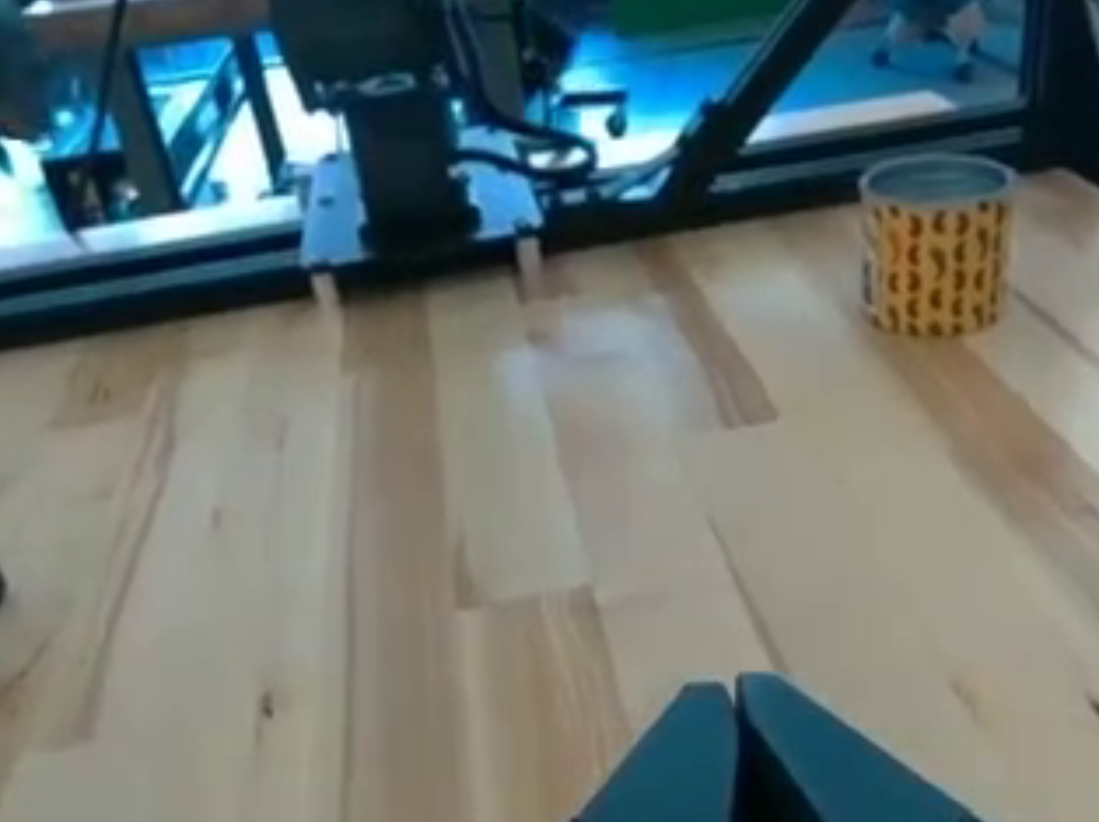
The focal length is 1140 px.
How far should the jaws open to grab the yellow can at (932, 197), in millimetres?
Best guess: 58 mm.
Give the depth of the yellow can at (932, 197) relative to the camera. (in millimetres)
It's roughly 480 mm from the lens.
